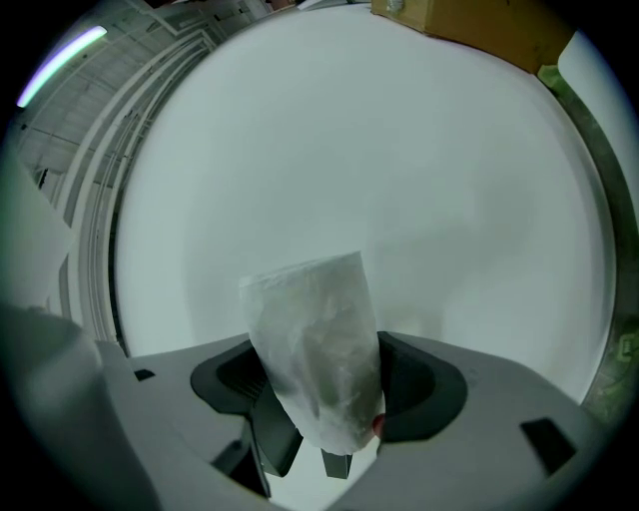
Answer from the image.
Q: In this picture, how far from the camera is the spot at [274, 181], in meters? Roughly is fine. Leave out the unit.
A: 0.18
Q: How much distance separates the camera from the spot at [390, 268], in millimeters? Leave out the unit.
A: 145
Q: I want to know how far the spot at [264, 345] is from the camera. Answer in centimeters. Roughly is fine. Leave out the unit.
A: 6
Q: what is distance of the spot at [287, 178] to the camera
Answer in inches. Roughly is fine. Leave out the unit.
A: 7
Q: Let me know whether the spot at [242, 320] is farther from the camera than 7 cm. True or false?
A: true
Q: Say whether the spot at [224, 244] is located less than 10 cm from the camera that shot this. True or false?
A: false
